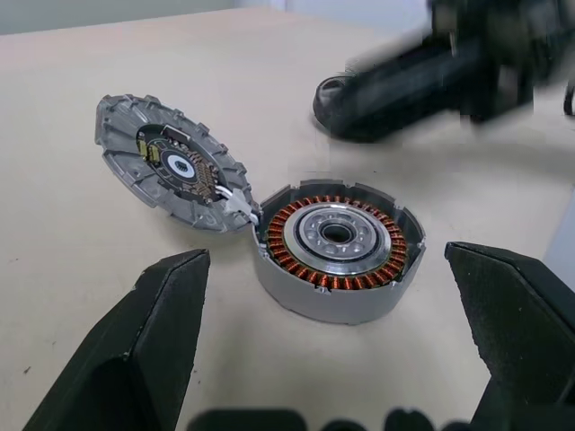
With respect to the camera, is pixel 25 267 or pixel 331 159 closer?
pixel 25 267

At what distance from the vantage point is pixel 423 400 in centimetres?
14.2

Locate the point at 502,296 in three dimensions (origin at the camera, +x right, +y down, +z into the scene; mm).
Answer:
(47, 17, 78)

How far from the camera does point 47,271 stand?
6.96 inches

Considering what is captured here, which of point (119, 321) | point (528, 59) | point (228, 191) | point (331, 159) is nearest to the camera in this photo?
point (119, 321)

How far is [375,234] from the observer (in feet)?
0.595

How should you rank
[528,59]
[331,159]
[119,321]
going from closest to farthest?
[119,321], [528,59], [331,159]

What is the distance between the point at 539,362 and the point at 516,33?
0.121m

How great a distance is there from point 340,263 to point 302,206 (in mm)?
44

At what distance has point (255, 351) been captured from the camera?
152 mm

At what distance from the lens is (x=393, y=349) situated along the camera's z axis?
159 millimetres

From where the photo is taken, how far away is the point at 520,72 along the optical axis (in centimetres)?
13.9

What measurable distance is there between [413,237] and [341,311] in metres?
0.057

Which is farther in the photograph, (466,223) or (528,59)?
(466,223)

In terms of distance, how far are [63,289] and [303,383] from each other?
122 millimetres

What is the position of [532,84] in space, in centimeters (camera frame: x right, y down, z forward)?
(9.9, -5.4, 14.3)

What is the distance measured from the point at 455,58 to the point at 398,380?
0.435 ft

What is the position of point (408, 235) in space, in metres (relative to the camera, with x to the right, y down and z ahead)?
(0.063, 0.009, 0.187)

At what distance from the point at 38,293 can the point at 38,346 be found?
3.0cm

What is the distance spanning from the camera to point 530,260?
7.7 centimetres

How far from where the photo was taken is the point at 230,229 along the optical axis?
0.551 ft

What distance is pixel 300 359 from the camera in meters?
0.152

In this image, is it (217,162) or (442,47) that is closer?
(442,47)
